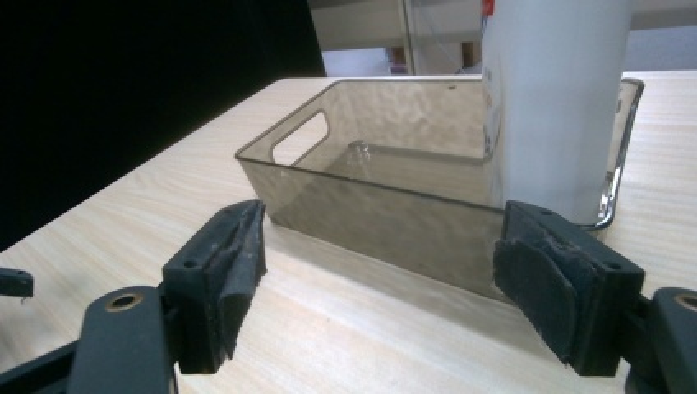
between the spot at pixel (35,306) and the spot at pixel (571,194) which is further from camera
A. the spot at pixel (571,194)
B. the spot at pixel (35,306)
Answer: B.
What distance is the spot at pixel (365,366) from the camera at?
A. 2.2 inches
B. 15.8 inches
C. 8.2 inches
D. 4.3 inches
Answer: C.
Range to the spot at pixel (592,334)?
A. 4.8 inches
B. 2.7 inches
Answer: B.
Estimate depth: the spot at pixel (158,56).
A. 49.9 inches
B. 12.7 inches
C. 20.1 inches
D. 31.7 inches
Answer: A.
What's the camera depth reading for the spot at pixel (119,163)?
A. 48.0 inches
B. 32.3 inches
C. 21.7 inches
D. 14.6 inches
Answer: A.
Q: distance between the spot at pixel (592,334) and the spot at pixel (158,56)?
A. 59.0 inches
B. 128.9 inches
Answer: A.
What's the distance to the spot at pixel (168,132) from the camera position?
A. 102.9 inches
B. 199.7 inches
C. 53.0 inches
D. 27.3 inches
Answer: C.
